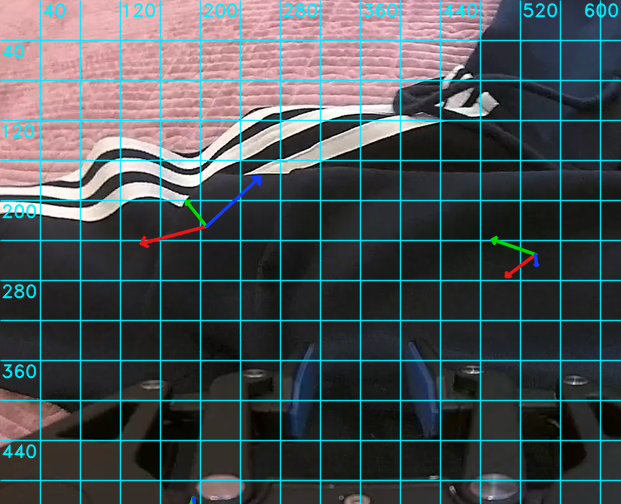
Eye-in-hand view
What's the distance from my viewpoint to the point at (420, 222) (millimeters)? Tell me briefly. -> Its depth is about 158 millimeters.
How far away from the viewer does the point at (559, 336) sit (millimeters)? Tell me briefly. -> I'd say 146 millimeters.
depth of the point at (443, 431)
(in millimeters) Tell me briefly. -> 89 millimeters, roughly.
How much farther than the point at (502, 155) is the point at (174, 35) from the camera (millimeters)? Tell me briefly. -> Close to 172 millimeters.
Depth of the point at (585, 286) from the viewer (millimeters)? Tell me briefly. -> The point at (585, 286) sits about 147 millimeters away.
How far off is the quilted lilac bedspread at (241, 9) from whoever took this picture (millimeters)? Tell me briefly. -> I'd say 390 millimeters.
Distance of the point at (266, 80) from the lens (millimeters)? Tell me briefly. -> Approximately 322 millimeters.
